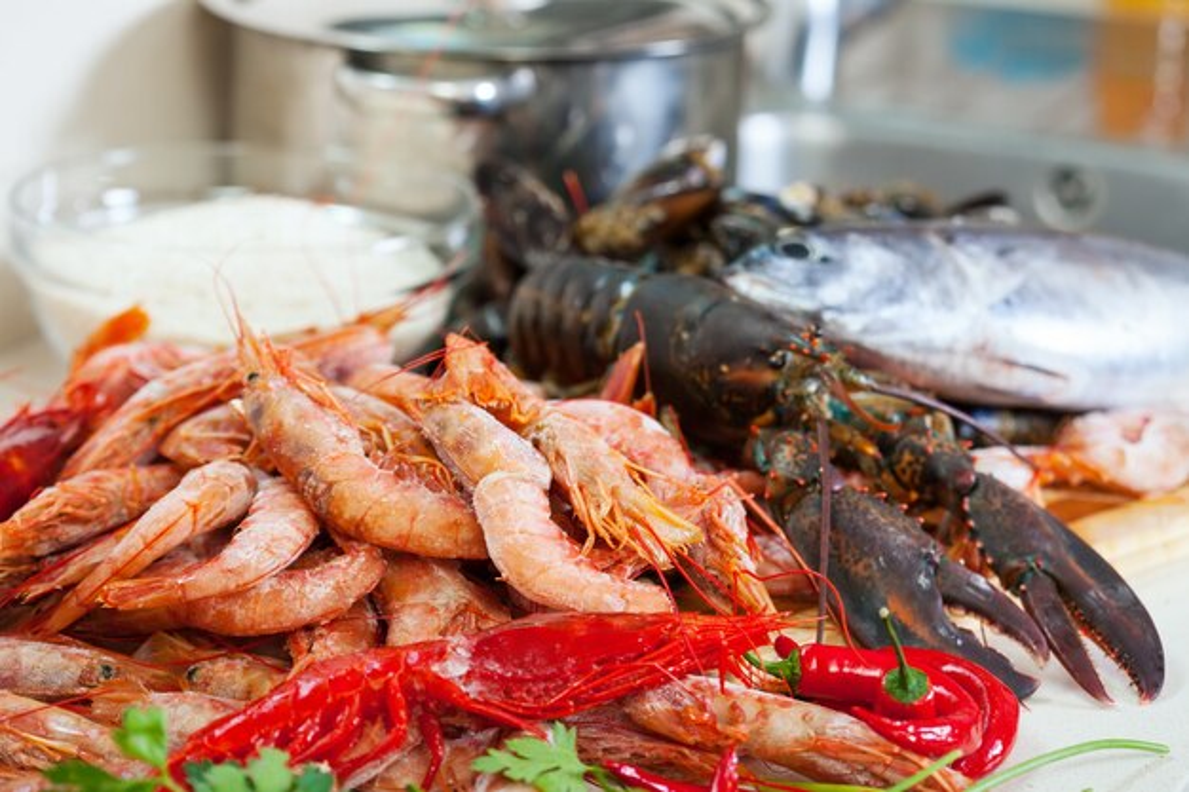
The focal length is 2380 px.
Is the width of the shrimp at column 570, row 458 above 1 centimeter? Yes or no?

Yes

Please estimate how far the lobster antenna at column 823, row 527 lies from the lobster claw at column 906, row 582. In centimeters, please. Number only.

4

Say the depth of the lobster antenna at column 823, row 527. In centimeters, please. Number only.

84

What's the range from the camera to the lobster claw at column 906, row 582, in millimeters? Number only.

837

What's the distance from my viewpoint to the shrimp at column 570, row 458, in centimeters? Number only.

82

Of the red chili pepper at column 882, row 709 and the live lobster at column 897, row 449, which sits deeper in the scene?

live lobster

